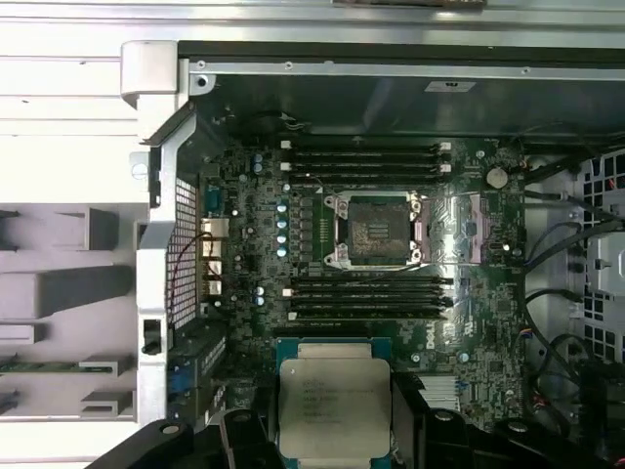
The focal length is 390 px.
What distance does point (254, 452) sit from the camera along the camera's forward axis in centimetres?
9.0

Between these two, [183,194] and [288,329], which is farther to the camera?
[288,329]

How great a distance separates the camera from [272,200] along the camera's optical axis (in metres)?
0.369

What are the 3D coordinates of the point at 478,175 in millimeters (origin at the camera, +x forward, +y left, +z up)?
(373, -161, 62)

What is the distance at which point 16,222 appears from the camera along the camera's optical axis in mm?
376

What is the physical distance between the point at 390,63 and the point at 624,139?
0.901 feet

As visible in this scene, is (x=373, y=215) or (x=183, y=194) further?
(x=373, y=215)

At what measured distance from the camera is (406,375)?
5.59 inches

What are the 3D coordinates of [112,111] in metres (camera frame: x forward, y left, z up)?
(0.386, 0.201, 0.128)

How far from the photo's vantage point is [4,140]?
38.4 cm

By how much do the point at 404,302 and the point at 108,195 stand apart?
0.310 m

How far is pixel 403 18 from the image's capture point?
0.397 metres

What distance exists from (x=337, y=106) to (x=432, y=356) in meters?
0.245

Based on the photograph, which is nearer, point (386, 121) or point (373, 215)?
point (386, 121)

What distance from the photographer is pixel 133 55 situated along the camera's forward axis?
0.219 m

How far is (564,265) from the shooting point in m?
0.387

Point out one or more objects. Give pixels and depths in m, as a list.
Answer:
- green motherboard (244, 243): 0.368 m
- cpu (335, 405): 0.144 m
- open socket (374, 231): 0.368 m

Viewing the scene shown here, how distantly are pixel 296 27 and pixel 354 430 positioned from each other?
0.382 m
